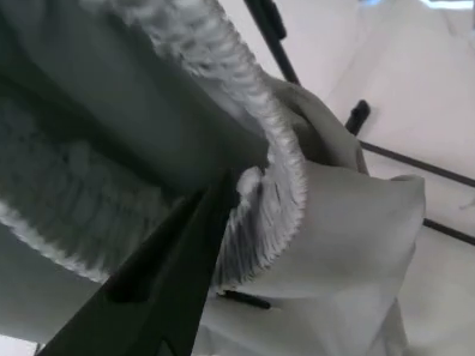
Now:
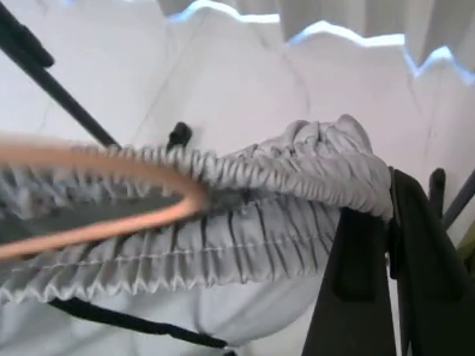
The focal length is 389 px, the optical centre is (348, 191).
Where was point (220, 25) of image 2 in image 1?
[408, 10]
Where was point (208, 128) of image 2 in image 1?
[385, 110]
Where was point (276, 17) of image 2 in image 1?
[469, 4]
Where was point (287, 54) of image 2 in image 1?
[473, 42]
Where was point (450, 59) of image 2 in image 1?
out of view
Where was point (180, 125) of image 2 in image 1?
[362, 102]
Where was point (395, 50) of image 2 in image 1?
out of view
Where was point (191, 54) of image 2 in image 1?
[378, 37]
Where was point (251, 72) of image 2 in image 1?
[434, 58]
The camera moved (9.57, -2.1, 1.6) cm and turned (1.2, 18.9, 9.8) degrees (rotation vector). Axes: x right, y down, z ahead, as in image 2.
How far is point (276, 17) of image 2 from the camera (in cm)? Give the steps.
Match in image 1: (469, 4)
Lens distortion: small
With the camera's turn undone = (469, 4) rotated by (-1.2, -18.9, -9.8) degrees = (306, 13)
Parallax in x = 306 - 276 = 30 px
Pixels from centre = 306 - 348 = -42 px
Depth = (focal length · move right - pixels from centre · move ahead) / parallax = (389 · 9.57 - (-42) · 1.6) / 30 = (3722.73 - (-67.2)) / 30 = 3789.93 / 30 = 126.3 cm
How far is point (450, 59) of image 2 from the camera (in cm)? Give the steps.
Match in image 1: out of view, so can't triangulate
Depth ≈ 122.7 cm
